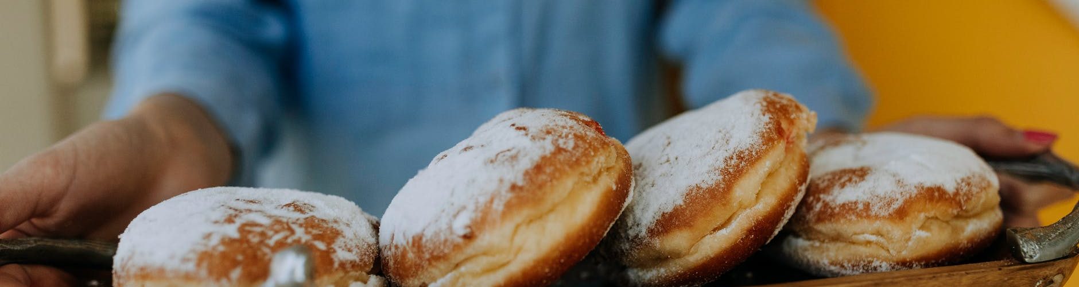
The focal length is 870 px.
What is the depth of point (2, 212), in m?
0.346
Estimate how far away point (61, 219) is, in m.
0.381
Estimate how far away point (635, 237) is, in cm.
33.6
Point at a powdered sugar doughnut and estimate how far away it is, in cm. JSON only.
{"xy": [891, 204], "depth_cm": 35.3}
